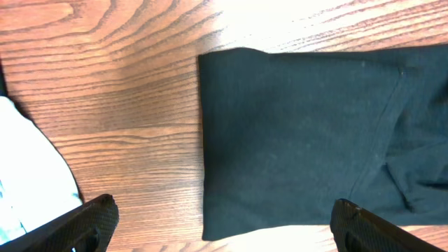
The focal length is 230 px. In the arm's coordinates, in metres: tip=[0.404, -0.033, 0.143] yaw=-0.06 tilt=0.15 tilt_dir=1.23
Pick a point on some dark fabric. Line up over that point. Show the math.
Dark fabric: pixel (325, 122)
Where the gripper would land: (218, 115)
Gap right in the picture: about 0.116 m
Gap up in the picture: about -0.009 m
Picture right, in the arm's axes = (cos(yaw), sin(yaw)) = (cos(-0.06), sin(-0.06)) = (0.998, -0.060)
Picture up, in the arm's axes = (-sin(yaw), cos(yaw)) = (0.060, 0.998)
Move = gap right * picture right + gap up * picture up = 0.116 * (0.998, -0.060) + (-0.009) * (0.060, 0.998) = (0.115, -0.016) m
Goal = tip + move = (0.404, -0.033) + (0.115, -0.016) = (0.519, -0.049) m
Length of the move = sqrt(0.115^2 + (-0.016)^2) = 0.116 m
Already lined up (within 0.02 m)? 0.116 >= 0.02, so no
